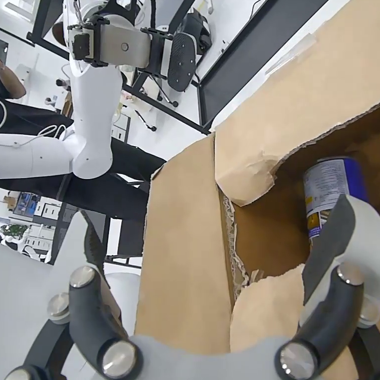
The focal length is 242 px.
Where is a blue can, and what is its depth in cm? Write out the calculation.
Position in the image: (334, 187)
Edge pixels: (305, 200), (366, 192)
Span in the image = sqrt((366 - 305)^2 + (200 - 192)^2) = 62 px
Physical span ≈ 6.3 cm
Distance from the camera = focal length * physical span / span in the image = 242 * 6.3 / 62 = 24.6 cm
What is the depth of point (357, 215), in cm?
8.4
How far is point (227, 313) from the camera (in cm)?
19.0
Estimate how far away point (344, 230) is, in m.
0.084
